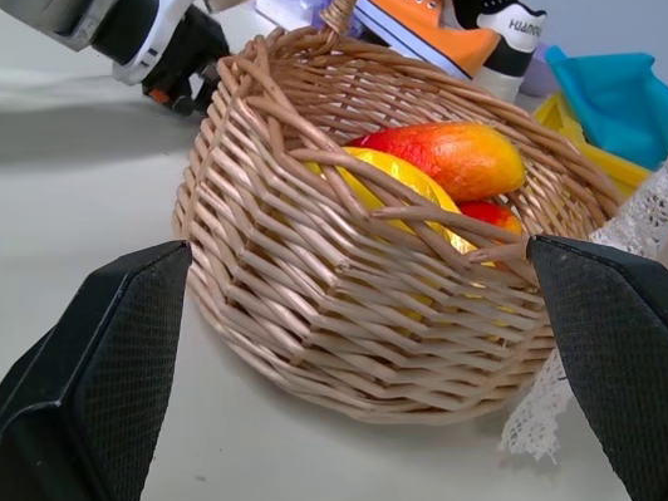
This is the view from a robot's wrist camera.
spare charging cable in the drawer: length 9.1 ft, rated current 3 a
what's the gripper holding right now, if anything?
nothing that i can see, the jaws are open

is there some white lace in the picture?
yes, on the right side

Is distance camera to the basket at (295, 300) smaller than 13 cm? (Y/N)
N.

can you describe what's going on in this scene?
a woven wicker basket with red and yellow fruit-like items sits on a pale surface, with two dark gripper fingers in front. part of a black and white robot device shows at the upper left, and there are orange, yellow and teal things behind the basket. some white lace hangs down on the right.

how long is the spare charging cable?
the spare charging cable is 9.1 ft long.

